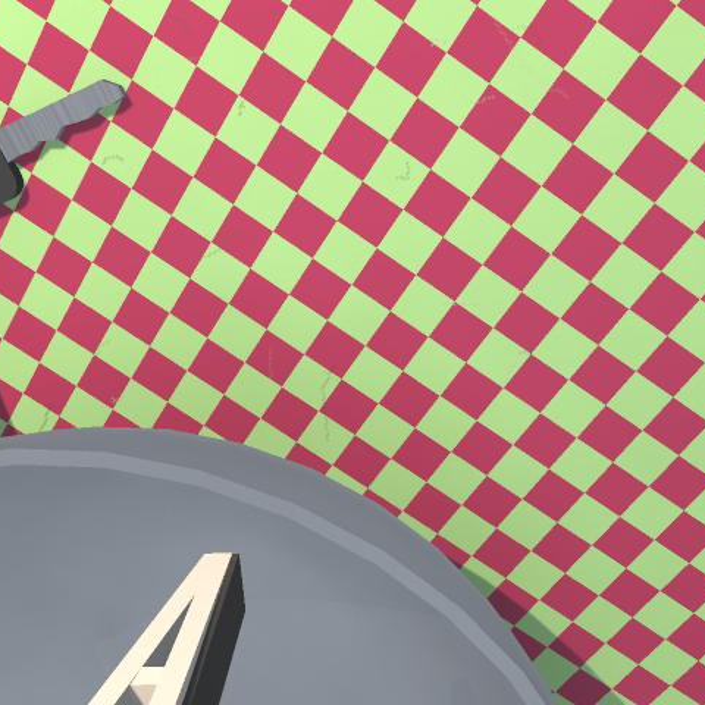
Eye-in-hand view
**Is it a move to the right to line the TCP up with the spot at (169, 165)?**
no

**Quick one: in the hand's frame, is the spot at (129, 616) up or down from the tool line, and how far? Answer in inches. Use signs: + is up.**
-2.7

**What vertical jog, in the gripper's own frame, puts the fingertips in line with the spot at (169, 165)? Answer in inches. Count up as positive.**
2.0

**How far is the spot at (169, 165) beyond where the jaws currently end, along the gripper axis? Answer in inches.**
3.0

